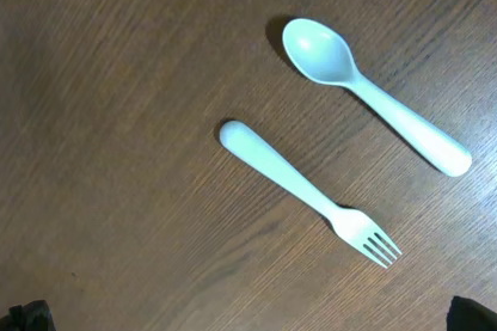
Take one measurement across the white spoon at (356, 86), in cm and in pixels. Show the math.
Real size ≈ 15.9 cm
Opposite edges: (287, 24), (457, 176)
Apparent size = √((457 - 287)² + (176 - 24)²) = 228 px
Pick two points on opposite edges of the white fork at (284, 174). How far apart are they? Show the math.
Real size ≈ 16.8 cm
Opposite edges: (221, 127), (396, 258)
Apparent size = √((396 - 221)² + (258 - 127)²) = 219 px
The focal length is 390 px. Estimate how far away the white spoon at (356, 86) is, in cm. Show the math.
Depth = focal length × real size / apparent size = 390 × 15.9 / 228 = 27.2 cm
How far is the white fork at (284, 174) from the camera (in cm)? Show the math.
Depth = focal length × real size / apparent size = 390 × 16.8 / 219 = 29.9 cm
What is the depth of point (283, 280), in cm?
31.5
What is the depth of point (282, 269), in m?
0.313
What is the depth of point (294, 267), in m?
0.311
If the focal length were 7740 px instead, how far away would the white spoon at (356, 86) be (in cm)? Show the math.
Depth = focal length × real size / apparent size = 7740 × 15.9 / 228 = 539.8 cm
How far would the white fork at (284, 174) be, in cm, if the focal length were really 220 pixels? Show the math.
Depth = focal length × real size / apparent size = 220 × 16.8 / 219 = 16.9 cm
